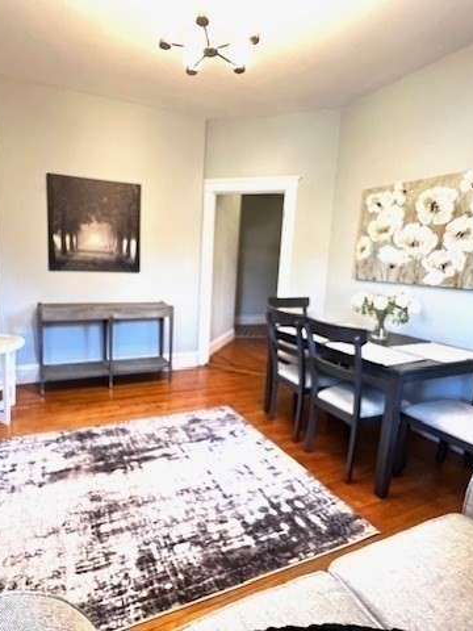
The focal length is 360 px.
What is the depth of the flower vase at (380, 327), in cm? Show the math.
Endpoints: (381, 315), (378, 344)
Real size ≈ 21.3 cm
Size in pixels = √((381 - 378)² + (344 - 315)²) = 29 px
Depth = focal length × real size / size in pixels = 360 × 21.3 / 29 = 264.4 cm
